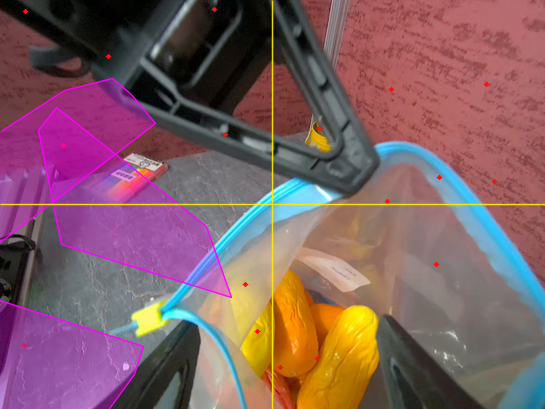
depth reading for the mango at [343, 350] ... 20 cm
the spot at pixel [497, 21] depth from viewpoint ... 33 cm
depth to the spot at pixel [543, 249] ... 35 cm
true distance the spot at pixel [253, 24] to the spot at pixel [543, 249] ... 55 cm
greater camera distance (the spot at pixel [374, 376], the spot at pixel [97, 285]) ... the spot at pixel [97, 285]
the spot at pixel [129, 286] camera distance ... 38 cm
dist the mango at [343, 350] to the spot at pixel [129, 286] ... 33 cm
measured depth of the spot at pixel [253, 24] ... 8 cm
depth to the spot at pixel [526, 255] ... 38 cm
